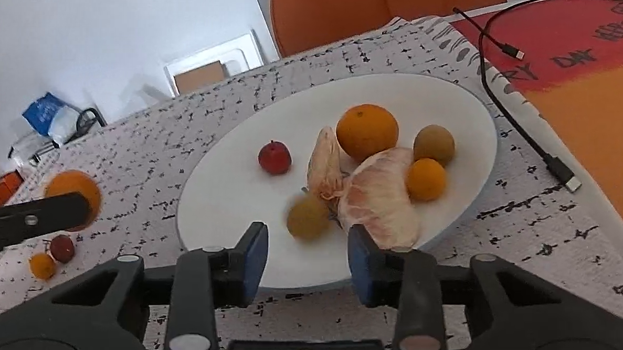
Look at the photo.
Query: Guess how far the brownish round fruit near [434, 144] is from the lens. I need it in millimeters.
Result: 230 millimeters.
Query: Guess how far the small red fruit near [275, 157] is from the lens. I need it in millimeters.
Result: 291 millimeters.
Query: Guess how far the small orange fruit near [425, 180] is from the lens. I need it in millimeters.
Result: 215 millimeters.
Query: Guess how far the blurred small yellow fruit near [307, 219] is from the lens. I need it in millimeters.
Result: 225 millimeters.
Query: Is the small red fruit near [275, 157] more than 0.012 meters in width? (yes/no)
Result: Yes.
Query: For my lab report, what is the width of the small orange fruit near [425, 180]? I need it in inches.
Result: 1.0 inches.
